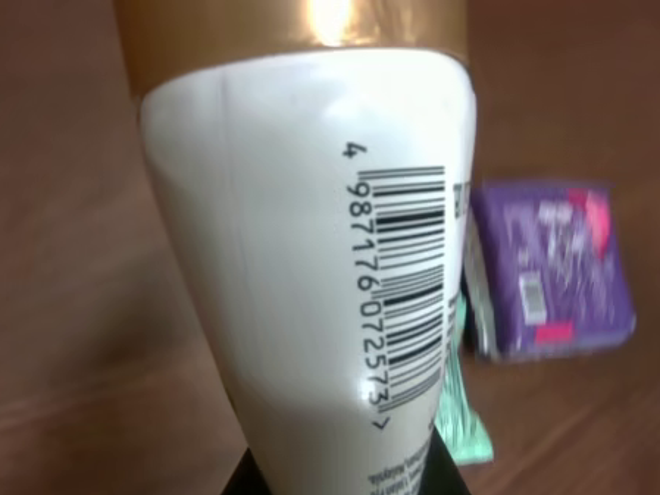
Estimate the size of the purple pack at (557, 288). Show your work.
Actual span ≈ 13.3 cm
Edges: (539, 182), (569, 351)
Span in the image = √((569 − 539)² + (351 − 182)²) = 172 px
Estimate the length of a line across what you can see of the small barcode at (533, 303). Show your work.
Actual span ≈ 3.6 cm
Edges: (529, 274), (537, 323)
Span in the image = √((537 − 529)² + (323 − 274)²) = 50 px
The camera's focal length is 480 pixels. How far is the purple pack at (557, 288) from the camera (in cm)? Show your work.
Depth = focal length × actual span ÷ span in the image = 480 × 13.3 ÷ 172 = 37.1 cm
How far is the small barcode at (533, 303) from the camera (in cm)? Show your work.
Depth = focal length × actual span ÷ span in the image = 480 × 3.6 ÷ 50 = 34.6 cm
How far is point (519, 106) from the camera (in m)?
0.46
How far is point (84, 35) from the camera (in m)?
0.34
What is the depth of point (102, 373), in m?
0.30
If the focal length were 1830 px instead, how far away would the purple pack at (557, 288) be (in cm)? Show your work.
Depth = focal length × actual span ÷ span in the image = 1830 × 13.3 ÷ 172 = 141.5 cm
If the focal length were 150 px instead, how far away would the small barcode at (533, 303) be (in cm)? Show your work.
Depth = focal length × actual span ÷ span in the image = 150 × 3.6 ÷ 50 = 10.8 cm
